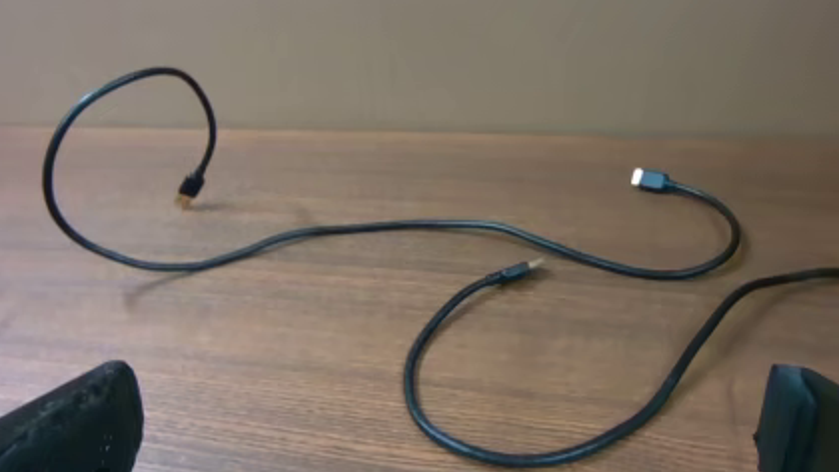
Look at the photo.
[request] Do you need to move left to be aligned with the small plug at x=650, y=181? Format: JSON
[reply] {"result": false}
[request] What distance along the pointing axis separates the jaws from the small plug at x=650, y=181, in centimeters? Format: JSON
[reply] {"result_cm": 39.3}
